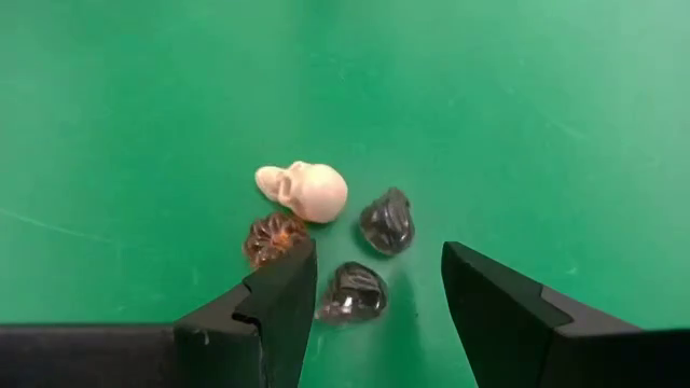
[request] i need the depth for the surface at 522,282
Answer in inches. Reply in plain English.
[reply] The depth of the surface at 522,282 is 2.9 inches.
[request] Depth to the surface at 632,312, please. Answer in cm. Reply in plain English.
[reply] The distance from the camera to the surface at 632,312 is 14.4 centimetres.
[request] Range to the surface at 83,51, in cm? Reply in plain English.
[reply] The distance between the lens and the surface at 83,51 is 15.2 centimetres.
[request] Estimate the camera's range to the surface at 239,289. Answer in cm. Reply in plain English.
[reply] The surface at 239,289 sits 7.3 centimetres from the camera.
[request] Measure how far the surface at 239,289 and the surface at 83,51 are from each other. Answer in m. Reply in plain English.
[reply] Straight-line distance, the surface at 239,289 to the surface at 83,51: 0.149 metres.
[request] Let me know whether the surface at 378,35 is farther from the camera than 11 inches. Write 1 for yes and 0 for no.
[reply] 0
